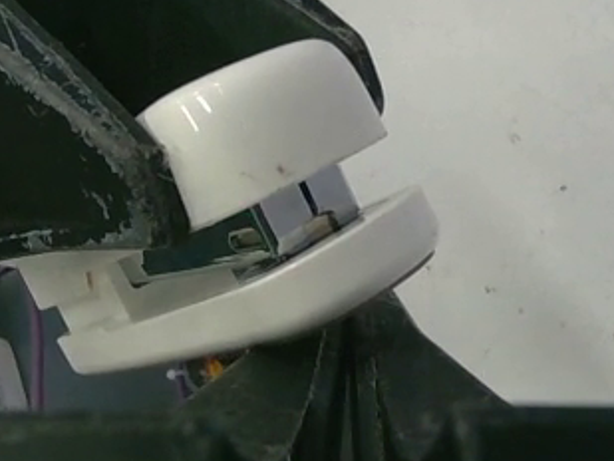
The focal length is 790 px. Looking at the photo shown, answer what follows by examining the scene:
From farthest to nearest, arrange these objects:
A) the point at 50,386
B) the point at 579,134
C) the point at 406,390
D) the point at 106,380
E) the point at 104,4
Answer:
1. the point at 50,386
2. the point at 106,380
3. the point at 579,134
4. the point at 104,4
5. the point at 406,390

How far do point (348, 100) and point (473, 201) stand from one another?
447mm

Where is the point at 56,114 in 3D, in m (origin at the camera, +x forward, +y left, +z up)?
(0.097, 0.030, 0.014)

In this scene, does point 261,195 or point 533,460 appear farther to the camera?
point 261,195

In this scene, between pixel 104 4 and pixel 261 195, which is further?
pixel 104 4

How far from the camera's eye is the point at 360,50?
0.356 feet

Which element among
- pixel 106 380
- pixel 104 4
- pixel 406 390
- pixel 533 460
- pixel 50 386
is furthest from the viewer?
pixel 50 386

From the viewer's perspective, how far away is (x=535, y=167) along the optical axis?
50.6cm

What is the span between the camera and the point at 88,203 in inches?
4.03

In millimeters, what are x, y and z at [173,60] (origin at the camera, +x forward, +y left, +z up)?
(141, 24, 31)

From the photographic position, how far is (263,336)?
0.335 feet

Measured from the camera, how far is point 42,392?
784mm

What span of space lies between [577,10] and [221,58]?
45.1 cm

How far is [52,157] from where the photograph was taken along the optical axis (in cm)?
10.4

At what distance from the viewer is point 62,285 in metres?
0.140

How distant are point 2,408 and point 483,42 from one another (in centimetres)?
58.2

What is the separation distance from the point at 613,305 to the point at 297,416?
415 mm

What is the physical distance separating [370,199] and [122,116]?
0.502m

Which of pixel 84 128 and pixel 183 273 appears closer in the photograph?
pixel 84 128

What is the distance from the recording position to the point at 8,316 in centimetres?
85.6

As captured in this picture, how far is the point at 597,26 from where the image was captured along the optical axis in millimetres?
502

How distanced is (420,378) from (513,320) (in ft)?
1.379

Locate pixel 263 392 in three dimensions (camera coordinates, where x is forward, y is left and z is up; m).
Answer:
(0.086, 0.005, -0.017)
